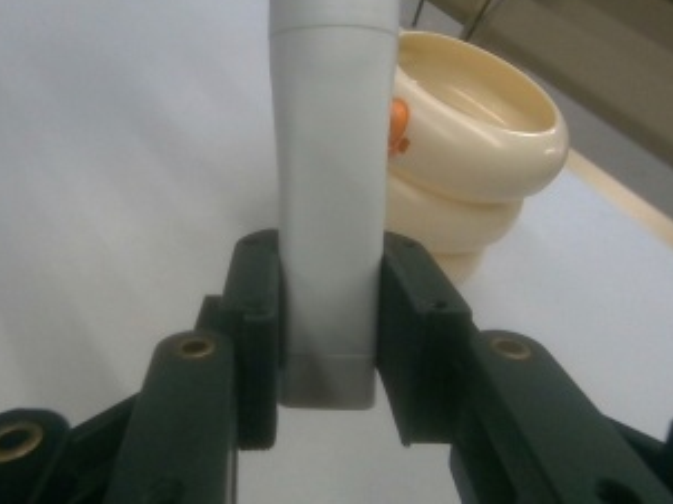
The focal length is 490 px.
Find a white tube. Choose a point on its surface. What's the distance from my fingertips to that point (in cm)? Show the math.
Where the fingertips would meet: at (320, 274), depth ≈ 11.2 cm
White tube: at (330, 179), depth ≈ 8.4 cm
Forward = object depth - fingertip depth = 8.4 - 11.2 = -2.8 cm
Right of the fingertips ≈ 0.0 cm
Down from the fingertips ≈ -1.8 cm
Distance = √(forward² + right² + down²) = √((-2.8)² + 0.0² + (-1.8)²) = 3.3 cm
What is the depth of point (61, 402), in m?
0.170
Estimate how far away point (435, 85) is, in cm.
24.7
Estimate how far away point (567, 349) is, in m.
0.255
